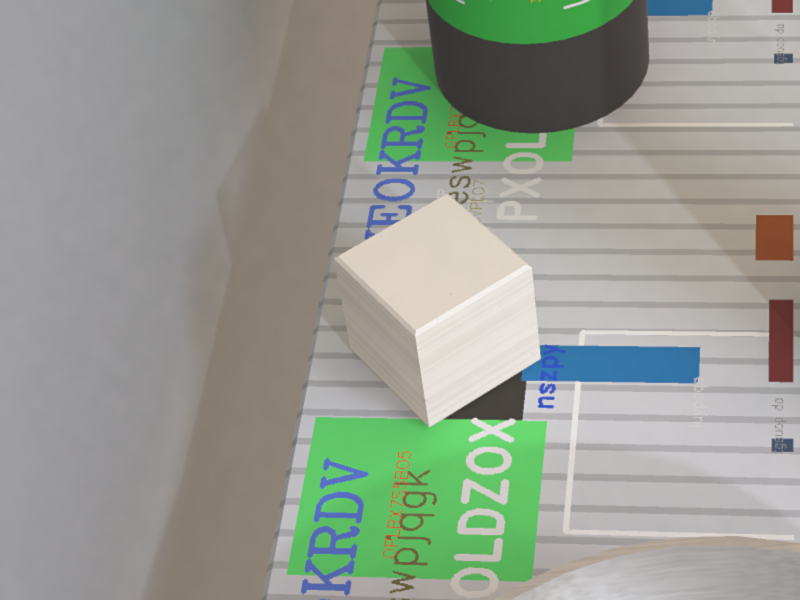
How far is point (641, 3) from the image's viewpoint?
766mm

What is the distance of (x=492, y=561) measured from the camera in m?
0.652

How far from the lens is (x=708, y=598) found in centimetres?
59.4

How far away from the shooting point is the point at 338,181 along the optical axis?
100.3 cm

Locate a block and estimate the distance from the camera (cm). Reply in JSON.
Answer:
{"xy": [439, 308], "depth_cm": 66.5}

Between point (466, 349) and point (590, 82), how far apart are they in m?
0.131

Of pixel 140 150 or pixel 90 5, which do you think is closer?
pixel 90 5

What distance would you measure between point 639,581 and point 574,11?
22.3 centimetres

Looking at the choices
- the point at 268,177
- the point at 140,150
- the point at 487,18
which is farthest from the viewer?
the point at 268,177

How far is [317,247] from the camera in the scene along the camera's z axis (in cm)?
95.7

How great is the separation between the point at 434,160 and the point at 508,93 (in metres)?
0.034

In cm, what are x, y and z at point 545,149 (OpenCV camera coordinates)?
(4.9, -5.1, 77.0)

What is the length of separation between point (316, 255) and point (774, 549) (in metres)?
0.400

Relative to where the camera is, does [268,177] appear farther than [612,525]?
Yes

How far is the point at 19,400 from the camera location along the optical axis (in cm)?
57.7

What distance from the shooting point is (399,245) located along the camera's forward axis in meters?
0.685

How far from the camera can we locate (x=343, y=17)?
1.011m

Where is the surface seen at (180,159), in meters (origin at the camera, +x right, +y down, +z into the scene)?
(-0.071, -0.045, 0.732)
